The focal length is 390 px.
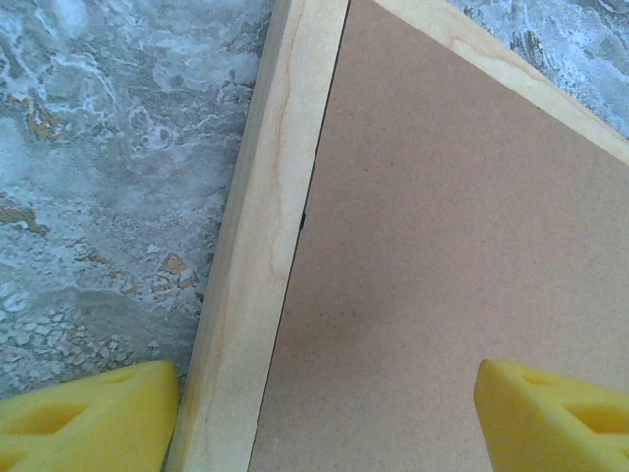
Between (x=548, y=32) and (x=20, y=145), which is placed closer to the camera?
(x=20, y=145)

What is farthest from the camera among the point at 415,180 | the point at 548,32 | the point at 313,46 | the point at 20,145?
the point at 548,32

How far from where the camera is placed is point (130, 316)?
0.089 meters

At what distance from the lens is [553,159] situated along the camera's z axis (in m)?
0.157

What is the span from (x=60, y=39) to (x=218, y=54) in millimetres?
34

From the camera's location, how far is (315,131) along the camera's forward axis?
0.330 feet

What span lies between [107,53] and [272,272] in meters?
0.062

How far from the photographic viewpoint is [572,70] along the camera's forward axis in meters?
0.182

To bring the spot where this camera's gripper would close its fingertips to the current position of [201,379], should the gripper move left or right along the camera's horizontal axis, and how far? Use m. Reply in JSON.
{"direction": "left", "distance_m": 0.028}

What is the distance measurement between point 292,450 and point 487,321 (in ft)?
0.280

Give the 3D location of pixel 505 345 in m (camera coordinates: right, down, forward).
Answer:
(0.073, 0.043, 0.151)

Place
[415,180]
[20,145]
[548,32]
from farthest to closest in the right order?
[548,32], [415,180], [20,145]

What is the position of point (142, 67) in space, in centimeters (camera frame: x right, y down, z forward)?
(-4.1, -4.0, 9.0)

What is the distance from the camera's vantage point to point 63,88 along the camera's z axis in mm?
82

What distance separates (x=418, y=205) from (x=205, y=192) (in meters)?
0.065

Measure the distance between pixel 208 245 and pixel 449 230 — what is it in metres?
0.079

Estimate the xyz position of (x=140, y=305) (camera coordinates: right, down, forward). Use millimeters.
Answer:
(-42, 16, 91)

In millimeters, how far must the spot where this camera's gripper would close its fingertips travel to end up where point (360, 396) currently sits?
28

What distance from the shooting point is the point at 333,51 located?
0.102m

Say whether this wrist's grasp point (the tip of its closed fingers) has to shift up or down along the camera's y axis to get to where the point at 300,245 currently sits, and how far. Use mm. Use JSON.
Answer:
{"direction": "up", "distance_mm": 33}

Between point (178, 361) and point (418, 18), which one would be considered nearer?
point (178, 361)

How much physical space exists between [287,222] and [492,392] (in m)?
0.061

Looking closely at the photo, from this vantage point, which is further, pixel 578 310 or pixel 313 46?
pixel 578 310

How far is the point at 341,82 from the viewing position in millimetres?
105

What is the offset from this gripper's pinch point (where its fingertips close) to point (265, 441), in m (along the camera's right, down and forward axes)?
(-0.015, 0.018, 0.006)

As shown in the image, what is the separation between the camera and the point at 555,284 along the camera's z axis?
6.51 inches

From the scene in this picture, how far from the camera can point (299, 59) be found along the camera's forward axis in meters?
0.098
